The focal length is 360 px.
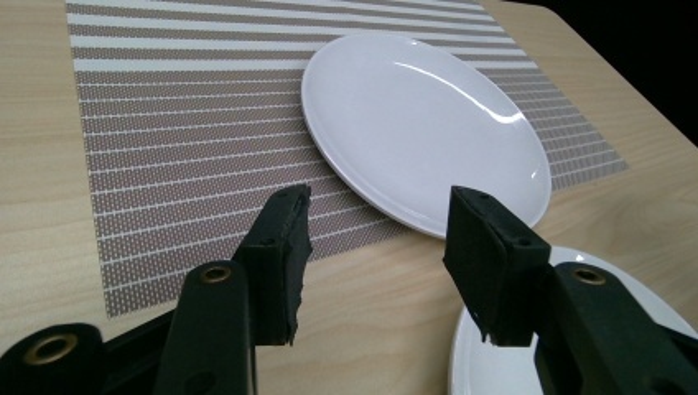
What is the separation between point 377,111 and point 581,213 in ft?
0.624

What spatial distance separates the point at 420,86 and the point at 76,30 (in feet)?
0.818

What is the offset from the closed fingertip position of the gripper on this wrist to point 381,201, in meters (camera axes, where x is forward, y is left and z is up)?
(0.093, -0.009, 0.005)

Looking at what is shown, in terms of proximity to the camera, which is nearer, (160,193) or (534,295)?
(534,295)

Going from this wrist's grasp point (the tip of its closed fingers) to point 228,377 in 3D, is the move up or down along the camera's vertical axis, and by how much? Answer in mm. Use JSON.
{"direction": "down", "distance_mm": 17}

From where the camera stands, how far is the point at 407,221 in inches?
8.08

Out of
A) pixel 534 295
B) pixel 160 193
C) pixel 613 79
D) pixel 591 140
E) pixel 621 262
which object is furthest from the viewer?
pixel 613 79

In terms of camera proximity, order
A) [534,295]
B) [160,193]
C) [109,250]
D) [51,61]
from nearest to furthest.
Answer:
1. [534,295]
2. [109,250]
3. [160,193]
4. [51,61]

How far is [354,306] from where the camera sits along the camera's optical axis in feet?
0.613

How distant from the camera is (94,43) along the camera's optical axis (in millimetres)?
225

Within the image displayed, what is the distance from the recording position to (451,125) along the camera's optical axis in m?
0.294

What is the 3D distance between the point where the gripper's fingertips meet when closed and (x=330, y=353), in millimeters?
90

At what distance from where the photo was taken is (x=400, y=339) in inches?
7.31

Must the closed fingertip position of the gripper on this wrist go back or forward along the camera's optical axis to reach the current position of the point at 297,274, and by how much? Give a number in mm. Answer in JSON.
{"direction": "back", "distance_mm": 29}

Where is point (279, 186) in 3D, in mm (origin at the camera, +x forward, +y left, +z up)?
(211, 41, 7)

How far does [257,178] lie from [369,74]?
0.139 metres

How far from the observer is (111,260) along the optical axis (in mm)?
161

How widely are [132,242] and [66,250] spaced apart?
0.084 feet

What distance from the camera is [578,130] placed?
1.211 feet

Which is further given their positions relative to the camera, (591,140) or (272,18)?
(591,140)

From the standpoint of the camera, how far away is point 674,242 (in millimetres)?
315

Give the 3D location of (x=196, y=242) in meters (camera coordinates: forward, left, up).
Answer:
(0.178, 0.076, -0.022)

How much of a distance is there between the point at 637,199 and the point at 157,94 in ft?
1.357

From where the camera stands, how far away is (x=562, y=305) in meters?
0.064

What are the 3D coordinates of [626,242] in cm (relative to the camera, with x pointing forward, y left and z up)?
(29.3, -22.9, -3.7)

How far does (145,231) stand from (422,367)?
15.3 centimetres

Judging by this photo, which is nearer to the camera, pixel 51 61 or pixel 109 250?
pixel 109 250
